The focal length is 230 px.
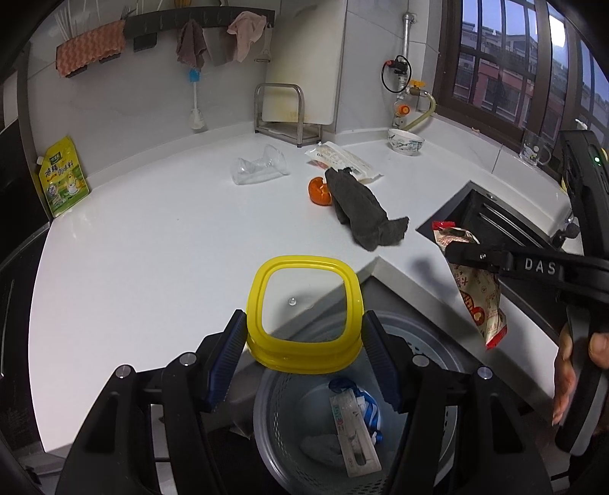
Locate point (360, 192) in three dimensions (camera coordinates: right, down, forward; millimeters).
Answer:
(76, -86, 303)

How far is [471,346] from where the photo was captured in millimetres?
213

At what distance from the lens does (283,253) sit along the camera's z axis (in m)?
0.27

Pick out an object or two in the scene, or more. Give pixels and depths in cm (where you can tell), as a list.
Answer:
- yellow-green pouch (63, 176)
- orange peel (319, 191): 33.7 cm
- grey cloth (361, 213): 28.1 cm
- bowl (406, 141): 56.3 cm
- white counter (153, 266): 24.3 cm
- white packet (353, 435): 31.9 cm

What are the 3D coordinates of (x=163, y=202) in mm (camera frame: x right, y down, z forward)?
(-249, -93, 348)

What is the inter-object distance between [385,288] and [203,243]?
0.26 metres

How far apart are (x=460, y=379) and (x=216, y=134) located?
2.425 feet

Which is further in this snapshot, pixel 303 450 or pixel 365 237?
pixel 303 450

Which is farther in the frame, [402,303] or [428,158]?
[428,158]

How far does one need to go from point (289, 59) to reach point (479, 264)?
648 mm

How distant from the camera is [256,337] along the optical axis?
4.41 inches

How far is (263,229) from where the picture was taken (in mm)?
306

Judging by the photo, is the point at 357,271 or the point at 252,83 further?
the point at 252,83

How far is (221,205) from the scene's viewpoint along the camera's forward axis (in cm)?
34.6

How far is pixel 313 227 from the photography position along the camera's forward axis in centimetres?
31.3

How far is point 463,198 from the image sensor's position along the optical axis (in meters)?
0.45

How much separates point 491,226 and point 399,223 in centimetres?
46.9

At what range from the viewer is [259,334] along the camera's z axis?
0.371ft
